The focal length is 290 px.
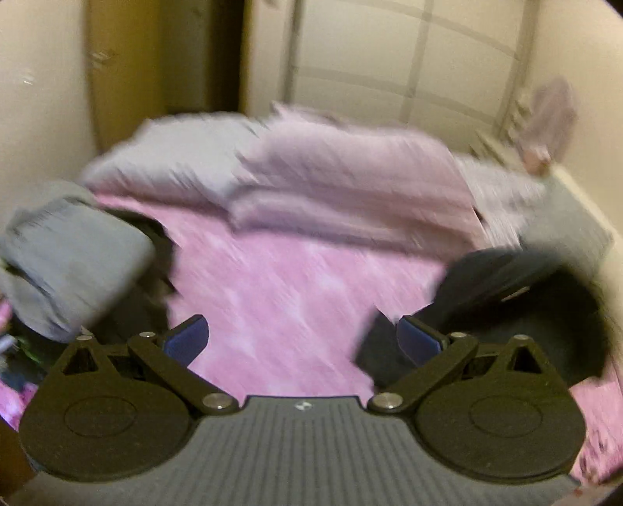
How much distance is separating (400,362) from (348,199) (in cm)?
50.9

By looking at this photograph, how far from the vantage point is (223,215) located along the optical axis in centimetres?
85.6

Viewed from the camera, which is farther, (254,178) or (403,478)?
(254,178)

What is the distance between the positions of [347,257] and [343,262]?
0.02 meters

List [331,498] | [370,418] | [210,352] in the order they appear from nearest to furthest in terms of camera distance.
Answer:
[331,498]
[370,418]
[210,352]

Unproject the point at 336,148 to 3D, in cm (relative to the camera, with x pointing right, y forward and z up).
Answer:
(7.5, 79.3, 32.6)

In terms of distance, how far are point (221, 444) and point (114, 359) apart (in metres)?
0.05

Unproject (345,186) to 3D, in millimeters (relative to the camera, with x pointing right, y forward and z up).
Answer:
(102, 829, 218)

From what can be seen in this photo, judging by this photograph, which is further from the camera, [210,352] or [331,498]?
[210,352]

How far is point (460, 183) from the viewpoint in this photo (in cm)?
87.9

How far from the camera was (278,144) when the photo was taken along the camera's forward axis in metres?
0.76

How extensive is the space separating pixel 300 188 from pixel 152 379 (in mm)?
792

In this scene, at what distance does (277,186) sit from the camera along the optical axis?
0.82 meters

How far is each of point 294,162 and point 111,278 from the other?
1.833 feet

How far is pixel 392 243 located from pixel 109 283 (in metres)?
0.77

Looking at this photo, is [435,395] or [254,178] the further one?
[254,178]

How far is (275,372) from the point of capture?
1.787 ft

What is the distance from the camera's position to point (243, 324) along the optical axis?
61.2 cm

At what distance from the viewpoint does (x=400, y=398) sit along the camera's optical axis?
0.210 feet

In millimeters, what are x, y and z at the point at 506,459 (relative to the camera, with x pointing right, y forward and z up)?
(39, 38, -40)

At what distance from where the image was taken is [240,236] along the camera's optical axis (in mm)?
815

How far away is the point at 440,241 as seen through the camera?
905mm

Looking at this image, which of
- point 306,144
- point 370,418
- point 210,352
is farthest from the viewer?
point 306,144
